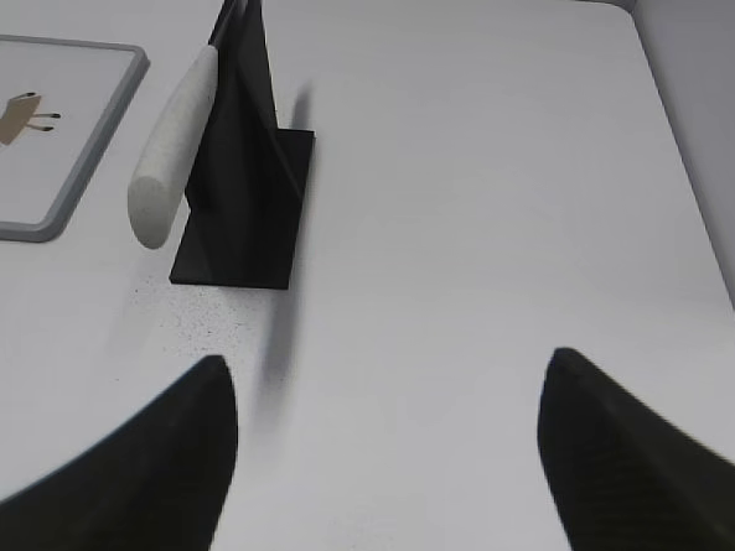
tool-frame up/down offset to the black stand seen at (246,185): 3.7 cm down
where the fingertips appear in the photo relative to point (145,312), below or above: Below
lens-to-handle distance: 26.8 cm
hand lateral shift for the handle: 9.7 cm to the left
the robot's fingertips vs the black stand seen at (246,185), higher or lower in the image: Lower
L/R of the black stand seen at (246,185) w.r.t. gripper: Left
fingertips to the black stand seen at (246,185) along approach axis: 28.6 cm
